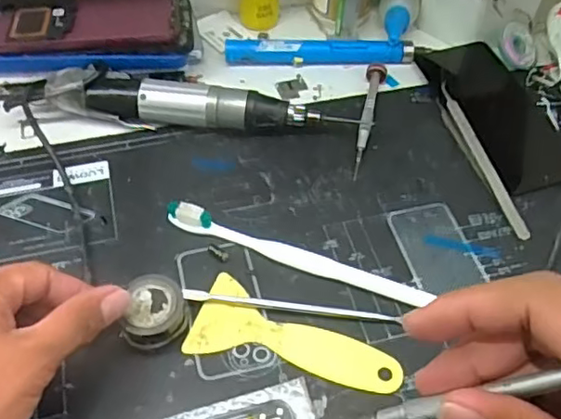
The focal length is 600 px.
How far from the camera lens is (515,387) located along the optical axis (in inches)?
8.32

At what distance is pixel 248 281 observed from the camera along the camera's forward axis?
0.38 meters

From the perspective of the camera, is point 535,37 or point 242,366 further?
point 535,37

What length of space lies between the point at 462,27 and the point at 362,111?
136 mm

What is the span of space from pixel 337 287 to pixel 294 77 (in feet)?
0.71

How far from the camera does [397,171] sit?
446 mm

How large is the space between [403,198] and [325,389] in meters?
0.16

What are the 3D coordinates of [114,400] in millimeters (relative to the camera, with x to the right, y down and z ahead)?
(-92, 107, 332)

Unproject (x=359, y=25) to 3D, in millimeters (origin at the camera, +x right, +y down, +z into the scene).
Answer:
(74, -171, 554)

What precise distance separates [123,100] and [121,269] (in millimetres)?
139

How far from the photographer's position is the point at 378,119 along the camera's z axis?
1.571ft

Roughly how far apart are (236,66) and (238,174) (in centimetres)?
13.0

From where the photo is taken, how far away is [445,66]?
581 millimetres

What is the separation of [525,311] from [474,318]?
0.02 metres

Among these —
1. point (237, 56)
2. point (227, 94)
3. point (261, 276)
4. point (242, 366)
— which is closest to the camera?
point (242, 366)

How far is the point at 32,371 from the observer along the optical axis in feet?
0.89

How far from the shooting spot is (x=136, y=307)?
0.34 m

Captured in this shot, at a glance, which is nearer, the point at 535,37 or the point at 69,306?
the point at 69,306

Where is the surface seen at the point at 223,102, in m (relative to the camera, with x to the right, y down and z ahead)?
(-0.043, -0.080, 0.446)

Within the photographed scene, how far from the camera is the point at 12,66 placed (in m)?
0.47

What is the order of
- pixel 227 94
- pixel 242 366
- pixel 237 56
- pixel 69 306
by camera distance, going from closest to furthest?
pixel 69 306, pixel 242 366, pixel 227 94, pixel 237 56

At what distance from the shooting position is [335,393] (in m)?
0.34

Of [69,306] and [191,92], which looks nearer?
[69,306]
